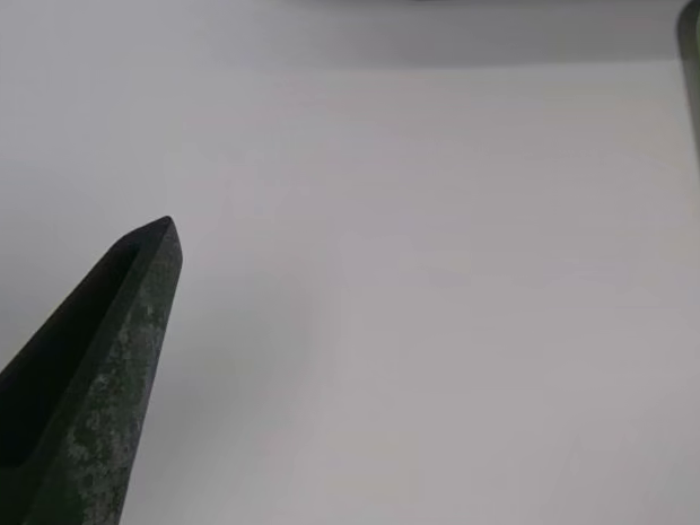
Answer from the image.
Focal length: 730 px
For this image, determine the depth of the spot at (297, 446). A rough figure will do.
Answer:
~348 millimetres
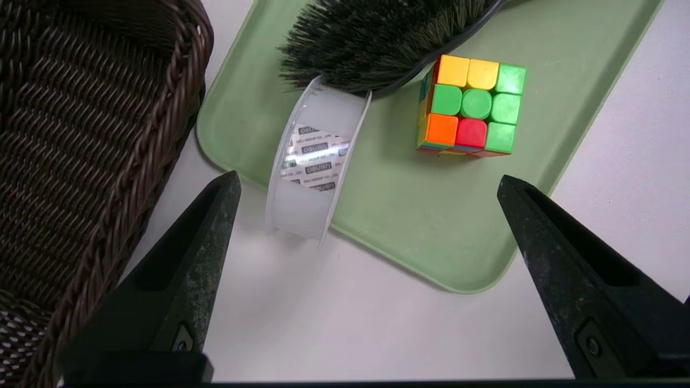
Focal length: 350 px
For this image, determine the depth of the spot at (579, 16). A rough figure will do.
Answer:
~262 millimetres
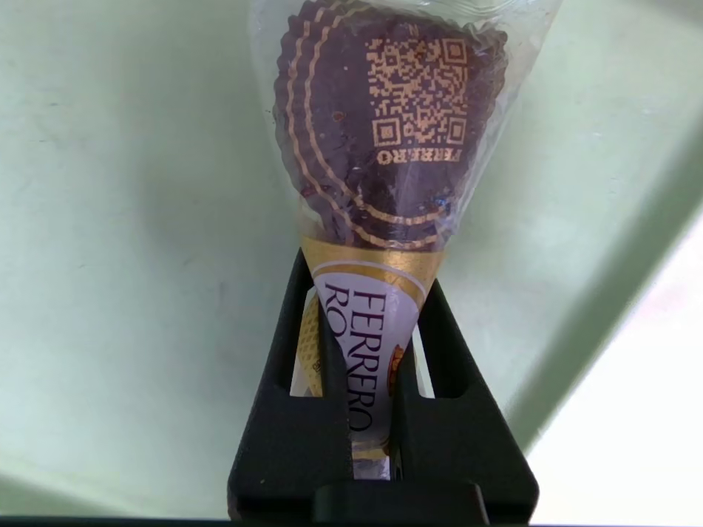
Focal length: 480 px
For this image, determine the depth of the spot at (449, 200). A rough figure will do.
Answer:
~79 millimetres
